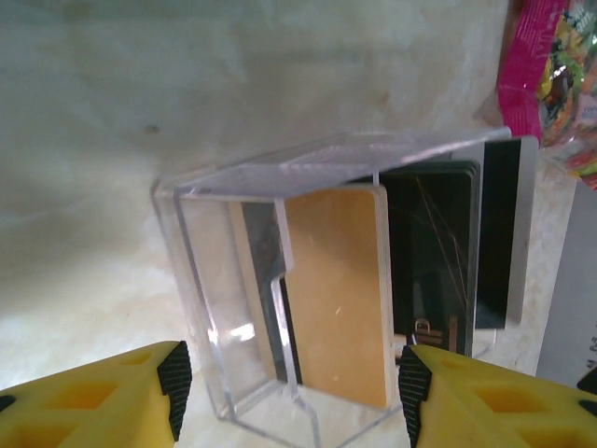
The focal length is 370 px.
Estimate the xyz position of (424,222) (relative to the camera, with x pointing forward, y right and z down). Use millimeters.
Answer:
(125, 45, -2)

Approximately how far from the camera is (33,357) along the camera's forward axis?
0.108 meters

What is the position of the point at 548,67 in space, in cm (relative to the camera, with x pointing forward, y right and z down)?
(25.4, 17.9, -11.2)

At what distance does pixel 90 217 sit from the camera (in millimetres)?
111

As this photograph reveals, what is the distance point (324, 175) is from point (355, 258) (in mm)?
27

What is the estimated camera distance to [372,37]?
0.563ft

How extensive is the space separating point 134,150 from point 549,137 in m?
0.290

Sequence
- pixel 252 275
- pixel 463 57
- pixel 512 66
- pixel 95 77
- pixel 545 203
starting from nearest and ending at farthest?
pixel 95 77 → pixel 252 275 → pixel 463 57 → pixel 512 66 → pixel 545 203

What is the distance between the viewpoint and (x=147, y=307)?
128mm

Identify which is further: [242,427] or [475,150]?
[242,427]

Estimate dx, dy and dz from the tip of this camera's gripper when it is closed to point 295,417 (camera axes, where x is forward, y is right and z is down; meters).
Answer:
(0.096, 0.001, 0.065)

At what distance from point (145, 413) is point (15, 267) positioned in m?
0.064

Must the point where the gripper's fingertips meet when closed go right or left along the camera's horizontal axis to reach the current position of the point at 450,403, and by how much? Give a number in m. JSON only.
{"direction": "right", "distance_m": 0.028}

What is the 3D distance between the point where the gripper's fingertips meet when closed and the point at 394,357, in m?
0.053

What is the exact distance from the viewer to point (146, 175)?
11.9 cm

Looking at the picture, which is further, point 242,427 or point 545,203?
point 545,203

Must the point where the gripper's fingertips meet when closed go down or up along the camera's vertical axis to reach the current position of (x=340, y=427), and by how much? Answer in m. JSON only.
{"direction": "down", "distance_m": 0.085}

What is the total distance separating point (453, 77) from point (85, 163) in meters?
0.209

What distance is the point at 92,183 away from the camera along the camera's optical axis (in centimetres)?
11.0

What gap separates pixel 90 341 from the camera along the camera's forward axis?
11.8 cm

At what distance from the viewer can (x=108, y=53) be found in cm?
10.5

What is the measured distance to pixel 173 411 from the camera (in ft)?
0.275

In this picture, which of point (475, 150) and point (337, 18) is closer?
point (475, 150)

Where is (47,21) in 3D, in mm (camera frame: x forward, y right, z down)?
(95, -64, -54)

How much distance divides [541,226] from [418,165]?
0.339 m

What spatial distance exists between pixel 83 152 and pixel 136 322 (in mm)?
59

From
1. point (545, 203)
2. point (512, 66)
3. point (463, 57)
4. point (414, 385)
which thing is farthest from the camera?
point (545, 203)
